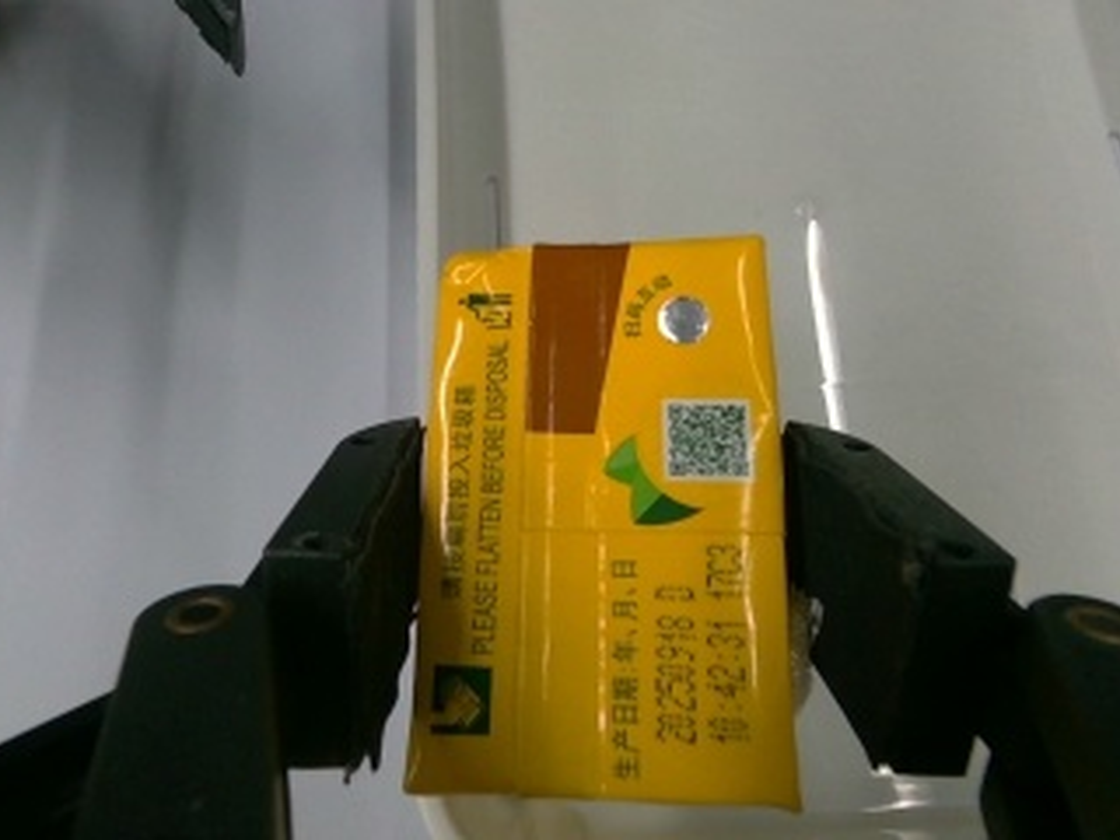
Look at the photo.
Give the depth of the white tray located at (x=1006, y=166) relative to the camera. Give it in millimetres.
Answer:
About 213 millimetres
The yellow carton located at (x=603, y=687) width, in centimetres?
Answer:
About 3.9 centimetres
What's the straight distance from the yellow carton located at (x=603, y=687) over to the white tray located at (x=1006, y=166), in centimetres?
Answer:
About 20.9 centimetres
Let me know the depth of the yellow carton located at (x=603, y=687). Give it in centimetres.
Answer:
About 8.0 centimetres
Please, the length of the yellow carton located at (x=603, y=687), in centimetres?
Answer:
About 6.1 centimetres
